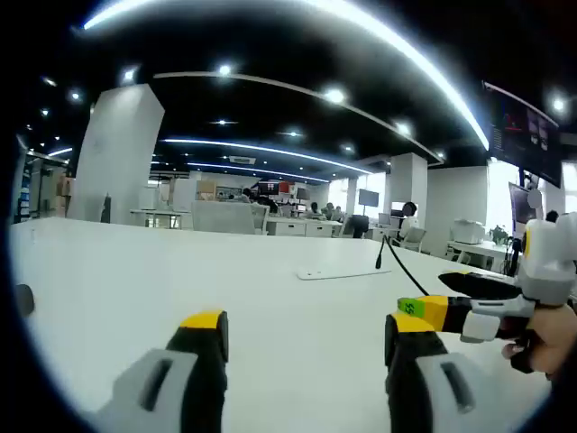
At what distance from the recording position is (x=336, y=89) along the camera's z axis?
2.496 m

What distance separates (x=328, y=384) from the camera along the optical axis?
13.2cm

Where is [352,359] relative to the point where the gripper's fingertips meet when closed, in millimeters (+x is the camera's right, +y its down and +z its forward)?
(60, 105, 46)

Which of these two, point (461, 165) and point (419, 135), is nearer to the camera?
point (419, 135)

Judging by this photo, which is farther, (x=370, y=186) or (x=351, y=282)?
(x=370, y=186)

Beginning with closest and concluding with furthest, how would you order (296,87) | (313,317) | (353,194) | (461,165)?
(313,317) → (296,87) → (461,165) → (353,194)

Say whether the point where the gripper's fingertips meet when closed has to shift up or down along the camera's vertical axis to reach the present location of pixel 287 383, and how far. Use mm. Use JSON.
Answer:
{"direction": "down", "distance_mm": 101}

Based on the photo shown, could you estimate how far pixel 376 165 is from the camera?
5.815 meters

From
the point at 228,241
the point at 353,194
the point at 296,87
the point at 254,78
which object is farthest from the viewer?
the point at 353,194

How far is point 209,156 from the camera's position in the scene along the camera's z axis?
501.7 centimetres

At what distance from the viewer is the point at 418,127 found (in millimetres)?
3026

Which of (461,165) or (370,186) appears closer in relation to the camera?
(461,165)

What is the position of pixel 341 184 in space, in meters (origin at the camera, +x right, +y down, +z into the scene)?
(1.317, -1.274, 6.250)

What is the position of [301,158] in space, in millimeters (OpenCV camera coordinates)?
(-16, -1842, 5284)

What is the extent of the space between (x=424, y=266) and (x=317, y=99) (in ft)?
10.862

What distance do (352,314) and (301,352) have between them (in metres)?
0.127

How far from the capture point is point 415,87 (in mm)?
1946

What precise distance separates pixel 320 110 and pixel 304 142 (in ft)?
5.068

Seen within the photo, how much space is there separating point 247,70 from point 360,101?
1.920 metres

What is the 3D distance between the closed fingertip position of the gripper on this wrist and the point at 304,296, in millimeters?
229

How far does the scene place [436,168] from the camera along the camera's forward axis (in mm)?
4583

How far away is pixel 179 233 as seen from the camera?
760 millimetres

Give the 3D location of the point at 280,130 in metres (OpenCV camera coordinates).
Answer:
(-0.512, -2.207, 4.187)

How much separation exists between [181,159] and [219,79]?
11.566 feet

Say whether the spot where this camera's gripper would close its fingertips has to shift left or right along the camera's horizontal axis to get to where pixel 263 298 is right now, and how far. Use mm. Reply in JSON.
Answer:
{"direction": "left", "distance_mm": 65}

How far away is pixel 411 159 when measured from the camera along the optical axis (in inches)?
155.02

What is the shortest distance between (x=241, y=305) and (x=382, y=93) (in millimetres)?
3328
